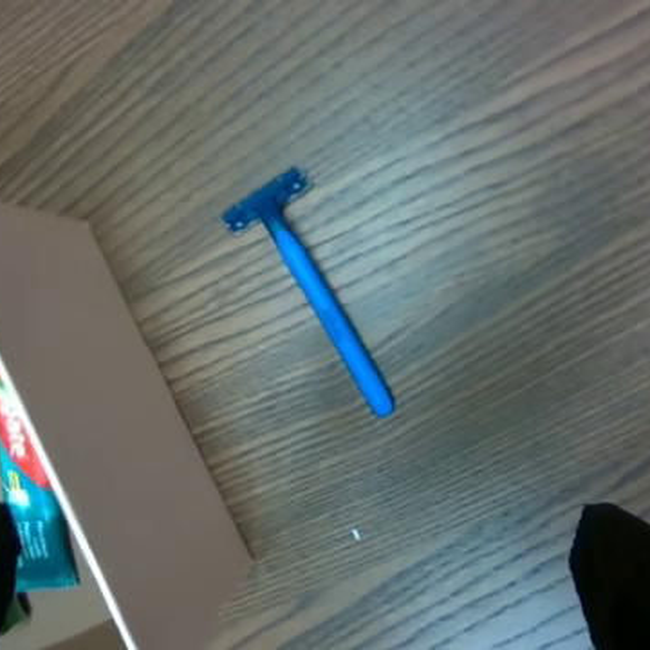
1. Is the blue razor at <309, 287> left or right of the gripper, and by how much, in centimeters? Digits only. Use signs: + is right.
+0.9
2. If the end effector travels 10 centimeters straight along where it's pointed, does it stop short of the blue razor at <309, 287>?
yep
